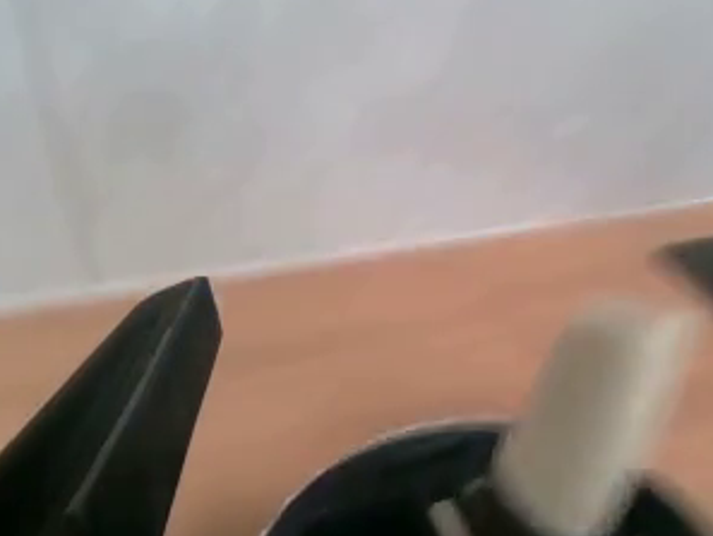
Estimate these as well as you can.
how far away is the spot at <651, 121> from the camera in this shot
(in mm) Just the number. 774
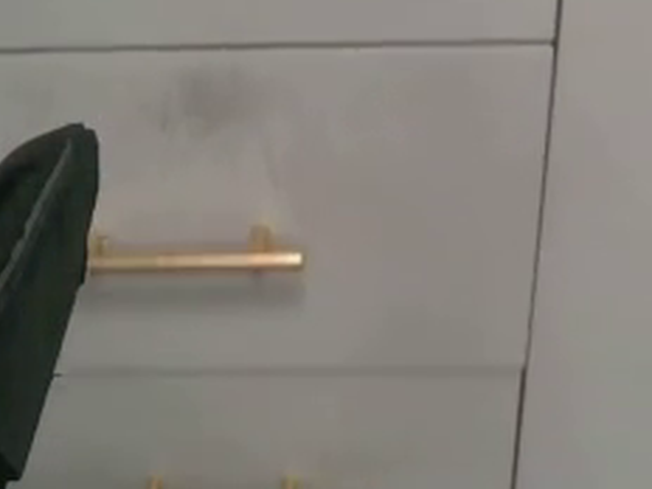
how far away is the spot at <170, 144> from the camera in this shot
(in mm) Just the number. 490
